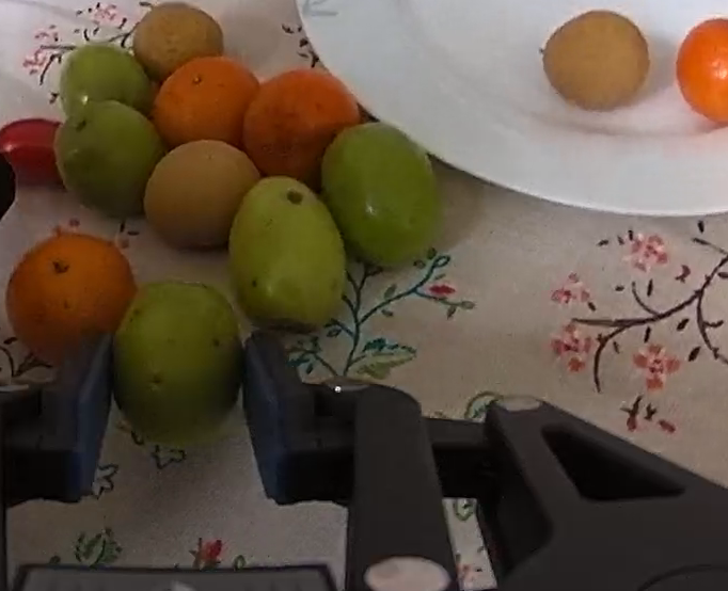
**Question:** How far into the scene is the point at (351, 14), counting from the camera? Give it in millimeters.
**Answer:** Approximately 233 millimeters

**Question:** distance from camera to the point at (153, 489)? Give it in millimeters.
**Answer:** Approximately 174 millimeters

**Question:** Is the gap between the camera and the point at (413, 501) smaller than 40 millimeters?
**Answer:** No

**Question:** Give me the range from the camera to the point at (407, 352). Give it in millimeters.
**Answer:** Approximately 186 millimeters

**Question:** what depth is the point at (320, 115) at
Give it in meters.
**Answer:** Approximately 0.197 meters

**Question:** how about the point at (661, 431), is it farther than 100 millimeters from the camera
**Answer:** Yes

